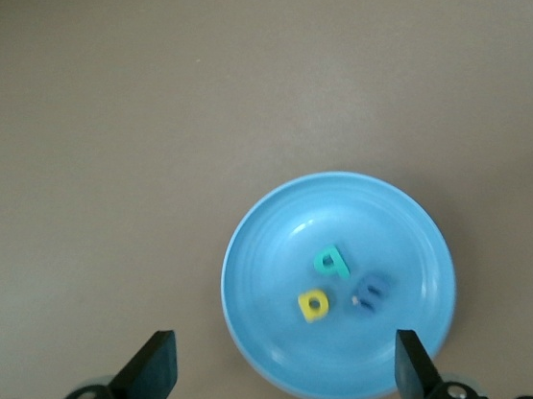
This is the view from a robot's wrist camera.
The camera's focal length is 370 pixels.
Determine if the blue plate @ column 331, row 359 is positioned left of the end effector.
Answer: no
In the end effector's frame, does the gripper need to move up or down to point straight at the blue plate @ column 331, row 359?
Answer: down
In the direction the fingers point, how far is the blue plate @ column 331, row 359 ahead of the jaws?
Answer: 0.159 metres
